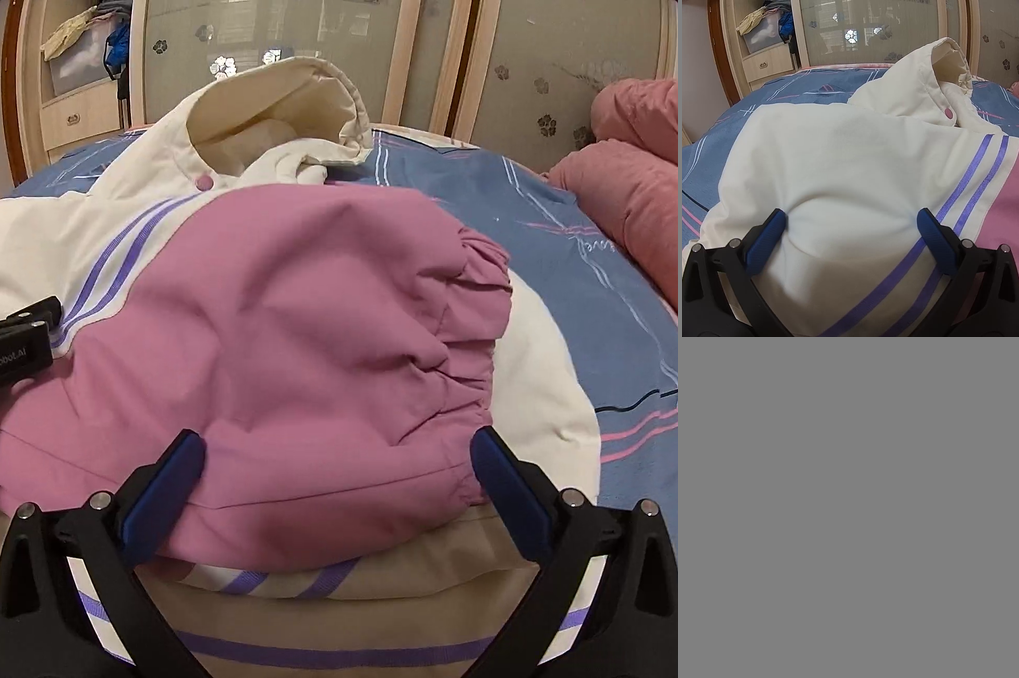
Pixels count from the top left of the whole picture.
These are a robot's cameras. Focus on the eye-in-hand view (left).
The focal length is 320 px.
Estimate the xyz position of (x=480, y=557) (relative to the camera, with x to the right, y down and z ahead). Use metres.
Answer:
(0.051, 0.078, 0.086)

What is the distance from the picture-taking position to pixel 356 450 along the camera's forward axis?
3.89 inches

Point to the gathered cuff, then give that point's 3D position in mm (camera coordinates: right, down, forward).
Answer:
(479, 323), at (55, -6, 118)

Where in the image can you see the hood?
[281, 105]

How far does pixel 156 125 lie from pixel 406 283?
0.285 meters

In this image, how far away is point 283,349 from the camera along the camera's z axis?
111 millimetres

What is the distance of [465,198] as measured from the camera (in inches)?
16.71

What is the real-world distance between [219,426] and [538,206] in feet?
2.035

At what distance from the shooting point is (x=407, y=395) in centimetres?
10.9

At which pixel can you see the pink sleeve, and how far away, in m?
(292, 339), 0.112 m

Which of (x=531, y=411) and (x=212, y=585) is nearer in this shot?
(x=212, y=585)

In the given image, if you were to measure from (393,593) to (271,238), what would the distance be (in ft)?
0.449

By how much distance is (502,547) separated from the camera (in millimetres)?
87

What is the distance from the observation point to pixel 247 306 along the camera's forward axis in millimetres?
113

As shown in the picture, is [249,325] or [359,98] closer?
[249,325]

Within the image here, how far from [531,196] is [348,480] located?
64.8cm

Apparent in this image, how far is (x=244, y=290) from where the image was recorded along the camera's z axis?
112mm

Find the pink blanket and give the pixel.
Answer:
(656, 219)

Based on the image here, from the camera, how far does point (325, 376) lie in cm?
11.1

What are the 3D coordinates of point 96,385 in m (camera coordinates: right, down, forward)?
(-0.104, 0.020, 0.108)

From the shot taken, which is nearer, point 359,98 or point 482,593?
point 482,593
